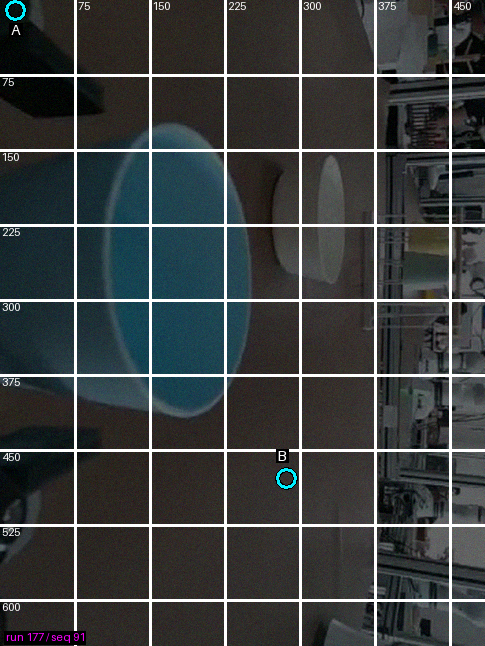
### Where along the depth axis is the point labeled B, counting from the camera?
Around 55.0 centimetres.

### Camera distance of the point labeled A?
Around 9.7 centimetres.

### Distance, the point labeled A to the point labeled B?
Around 51.0 centimetres.

